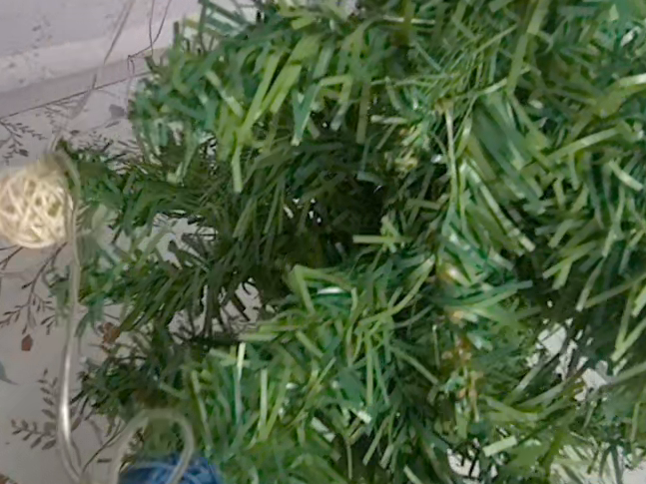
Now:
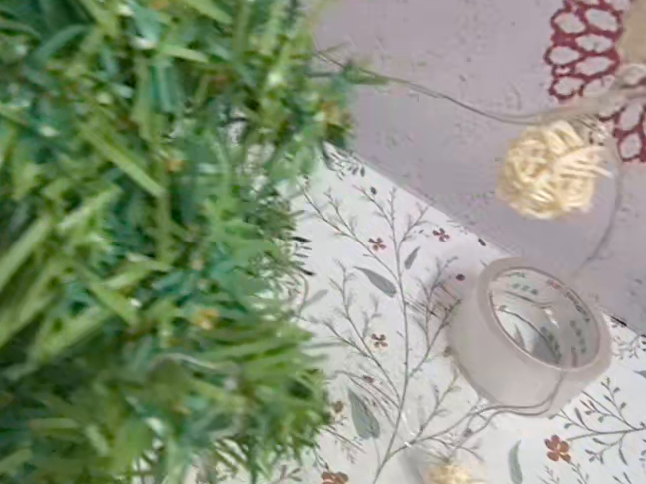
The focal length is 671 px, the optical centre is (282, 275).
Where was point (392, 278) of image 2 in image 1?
hidden
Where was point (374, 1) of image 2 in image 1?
hidden
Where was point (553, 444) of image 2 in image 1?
out of view
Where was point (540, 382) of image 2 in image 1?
out of view
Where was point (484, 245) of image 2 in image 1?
out of view
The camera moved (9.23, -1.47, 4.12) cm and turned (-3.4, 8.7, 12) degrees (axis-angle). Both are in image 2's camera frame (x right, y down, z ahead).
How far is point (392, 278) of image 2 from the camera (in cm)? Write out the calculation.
Same point in image 1: hidden, so can't triangulate
Estimated depth ~ 48.4 cm
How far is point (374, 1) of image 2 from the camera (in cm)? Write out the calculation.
Same point in image 1: hidden, so can't triangulate
Estimated depth ~ 57.5 cm
